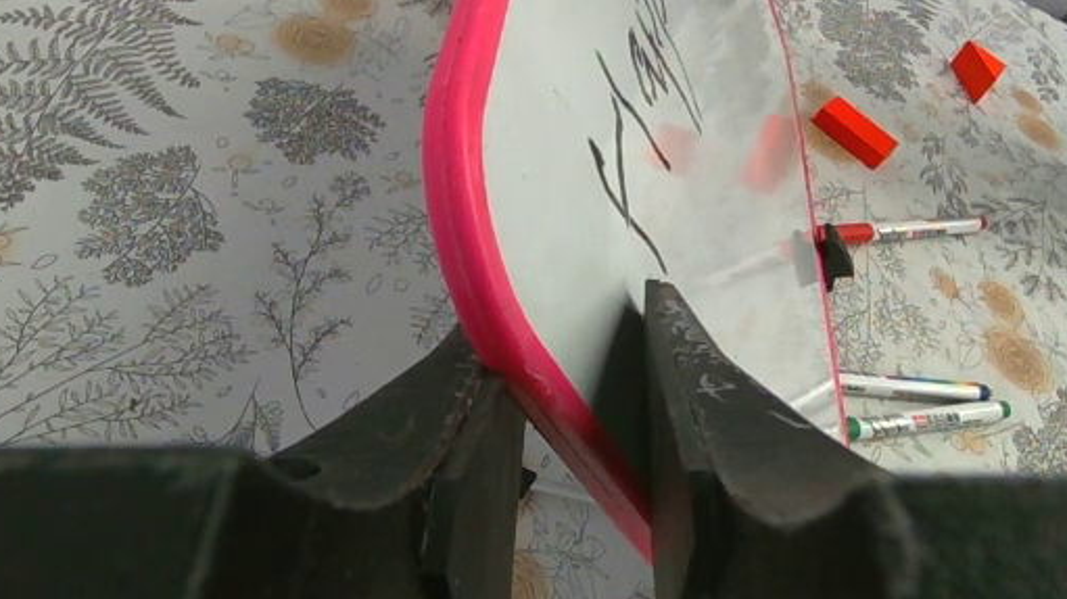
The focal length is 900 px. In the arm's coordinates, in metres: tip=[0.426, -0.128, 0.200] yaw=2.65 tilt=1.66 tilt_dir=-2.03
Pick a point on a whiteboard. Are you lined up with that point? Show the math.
Whiteboard: pixel (617, 176)
Spot straight below the gripper: (579, 304)
Offset right in the picture ~ 0.001 m
Offset up in the picture ~ 0.019 m
Picture right, in the arm's axes = (cos(yaw), sin(yaw)) = (cos(2.65), sin(2.65)) = (-0.882, 0.472)
Picture up, in the arm's axes = (-sin(yaw), cos(yaw)) = (-0.472, -0.882)
Move = offset right * picture right + offset up * picture up = 0.001 * (-0.882, 0.472) + 0.019 * (-0.472, -0.882) = (-0.010, -0.016) m
Target = tip + move = (0.426, -0.128) + (-0.010, -0.016) = (0.416, -0.144) m
Length of the move = sqrt((-0.010)**2 + (-0.016)**2) = 0.019 m
Lined up (within 0.02 m)? 0.019 < 0.02, so yes
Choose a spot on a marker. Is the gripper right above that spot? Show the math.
Marker: pixel (942, 420)
Spot straight below the gripper: (579, 304)
Offset right in the picture ~ 0.241 m
Offset up in the picture ~ 0.136 m, after correcting for the viewing angle (in raw pixels, the point is below the landing spot)
Picture right, in the arm's axes = (cos(yaw), sin(yaw)) = (cos(2.65), sin(2.65)) = (-0.882, 0.472)
Picture up, in the arm's axes = (-sin(yaw), cos(yaw)) = (-0.472, -0.882)
Move = offset right * picture right + offset up * picture up = 0.241 * (-0.882, 0.472) + 0.136 * (-0.472, -0.882) = (-0.277, -0.006) m
Target = tip + move = (0.426, -0.128) + (-0.277, -0.006) = (0.149, -0.134) m
Length of the move = sqrt((-0.277)**2 + (-0.006)**2) = 0.277 m
Lined up (within 0.02 m)? 0.277 >= 0.02, so no
